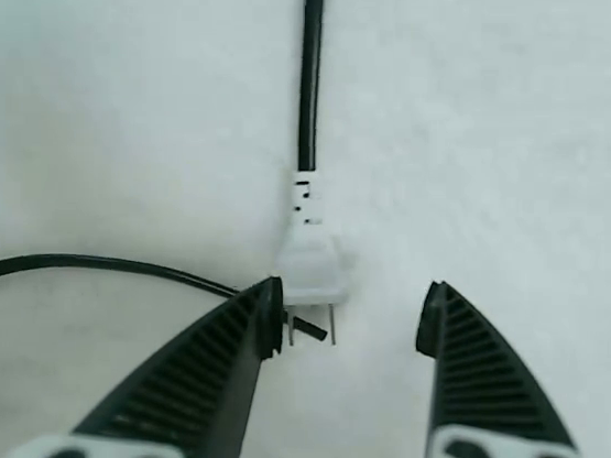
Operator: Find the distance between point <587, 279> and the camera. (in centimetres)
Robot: ~14.3 centimetres
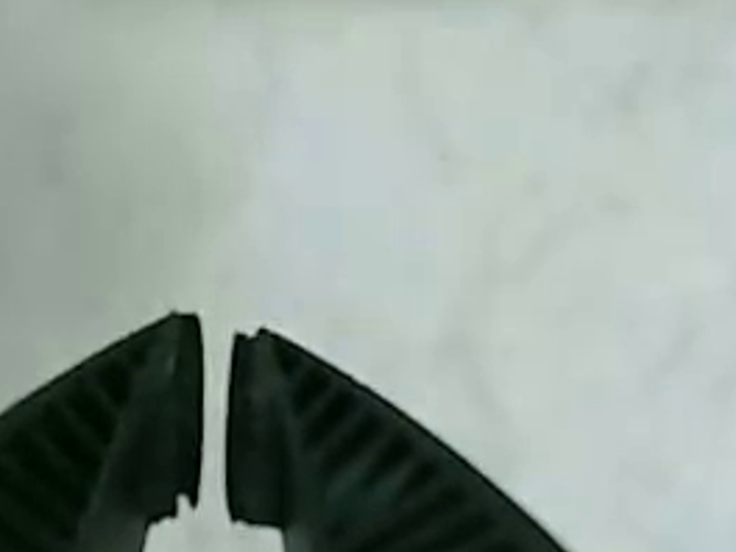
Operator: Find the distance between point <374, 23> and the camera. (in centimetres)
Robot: ~18.3 centimetres
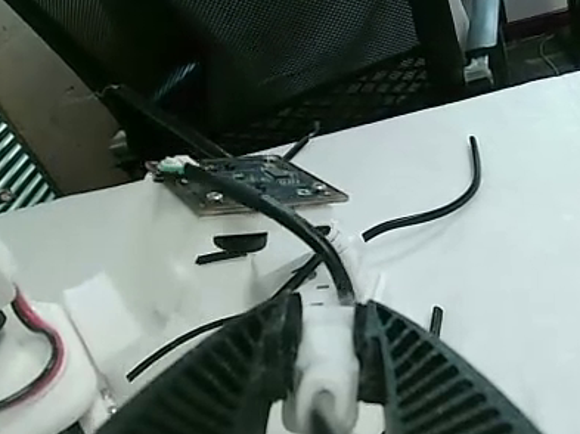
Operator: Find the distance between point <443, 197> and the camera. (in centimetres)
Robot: ~36.0 centimetres
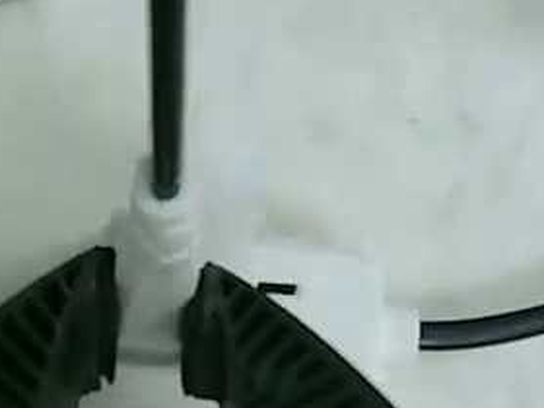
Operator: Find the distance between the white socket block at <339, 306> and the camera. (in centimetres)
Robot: ~15.5 centimetres
